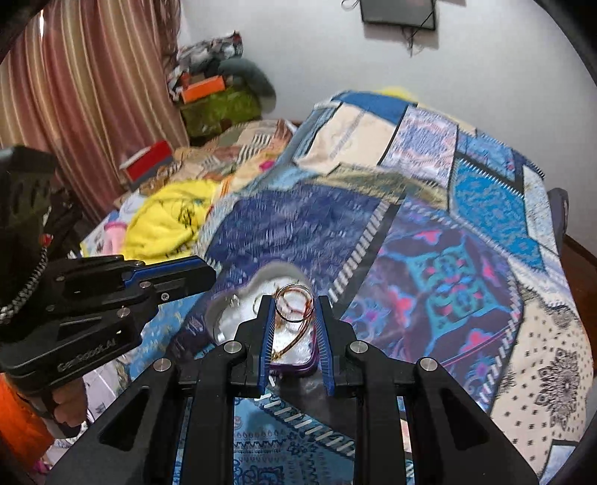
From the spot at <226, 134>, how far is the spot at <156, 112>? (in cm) That's roughly 83.8 cm.
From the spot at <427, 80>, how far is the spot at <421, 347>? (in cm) That's roughly 133.8 cm.
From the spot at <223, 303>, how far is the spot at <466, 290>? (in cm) That's roughly 24.0 cm.
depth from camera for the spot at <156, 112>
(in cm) It's about 128.1 cm away.
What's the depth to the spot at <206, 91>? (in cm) Somewhere near 113.4 cm.
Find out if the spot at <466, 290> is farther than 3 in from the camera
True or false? true
